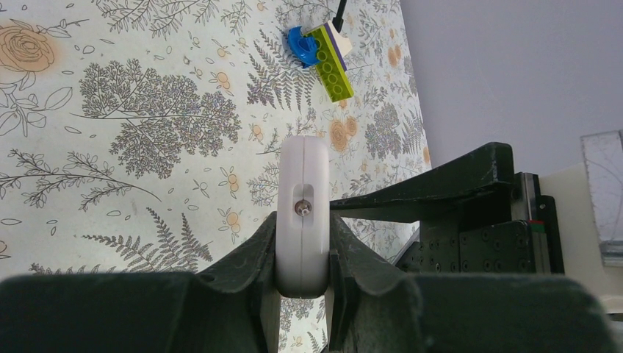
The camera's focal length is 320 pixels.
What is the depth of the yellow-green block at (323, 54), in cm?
40.1
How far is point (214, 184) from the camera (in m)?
0.280
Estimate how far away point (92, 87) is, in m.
0.210
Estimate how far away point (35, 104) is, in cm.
18.6
